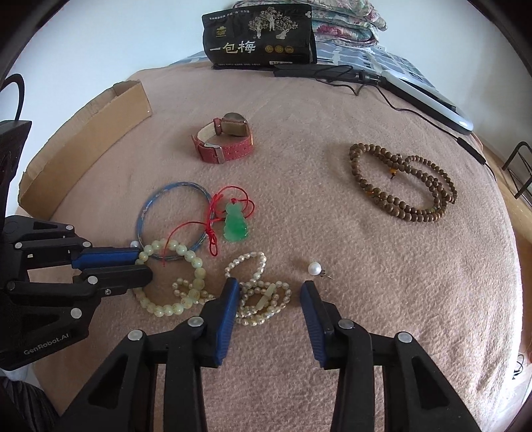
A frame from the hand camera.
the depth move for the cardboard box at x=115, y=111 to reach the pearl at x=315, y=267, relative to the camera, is closer
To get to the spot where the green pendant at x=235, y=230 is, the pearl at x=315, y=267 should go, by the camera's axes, 5.2 centimetres to the left, 2.4 centimetres up and 1.6 centimetres forward.
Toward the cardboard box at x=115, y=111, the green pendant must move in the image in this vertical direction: up.
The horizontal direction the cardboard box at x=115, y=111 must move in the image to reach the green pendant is right.
